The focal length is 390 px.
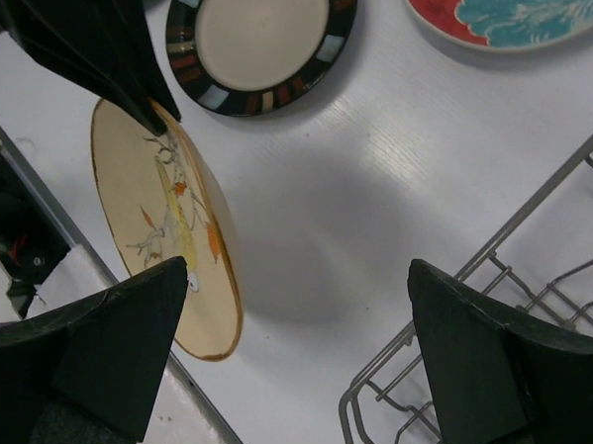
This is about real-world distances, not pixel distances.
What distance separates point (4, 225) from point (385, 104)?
492 millimetres

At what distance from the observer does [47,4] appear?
0.519 feet

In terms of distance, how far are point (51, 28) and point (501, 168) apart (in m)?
0.333

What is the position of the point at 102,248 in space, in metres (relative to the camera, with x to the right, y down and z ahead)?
(-0.240, 0.033, 0.487)

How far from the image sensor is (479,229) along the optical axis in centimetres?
33.8

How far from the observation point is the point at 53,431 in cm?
7.7

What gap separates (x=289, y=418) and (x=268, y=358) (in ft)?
0.202

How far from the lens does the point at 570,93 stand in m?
0.320

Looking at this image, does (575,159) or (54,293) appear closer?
(575,159)

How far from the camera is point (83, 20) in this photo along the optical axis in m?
0.171

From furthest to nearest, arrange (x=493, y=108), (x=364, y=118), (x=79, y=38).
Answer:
(x=364, y=118), (x=493, y=108), (x=79, y=38)

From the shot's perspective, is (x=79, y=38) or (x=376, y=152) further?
(x=376, y=152)

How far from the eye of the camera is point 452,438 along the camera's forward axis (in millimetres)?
100

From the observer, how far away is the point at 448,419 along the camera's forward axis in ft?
0.340

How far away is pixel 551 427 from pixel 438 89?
349 mm

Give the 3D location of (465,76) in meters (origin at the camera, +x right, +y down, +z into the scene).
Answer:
(0.156, -0.135, 0.351)

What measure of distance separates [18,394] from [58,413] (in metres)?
0.013

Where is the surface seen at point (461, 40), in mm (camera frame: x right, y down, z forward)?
(145, -159, 332)

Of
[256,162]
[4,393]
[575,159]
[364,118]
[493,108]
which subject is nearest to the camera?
[4,393]

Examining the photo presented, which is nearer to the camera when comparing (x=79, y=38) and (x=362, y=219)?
(x=79, y=38)

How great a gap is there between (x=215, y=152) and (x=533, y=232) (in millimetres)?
327

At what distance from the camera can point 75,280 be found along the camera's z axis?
492 mm

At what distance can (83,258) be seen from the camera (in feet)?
1.609
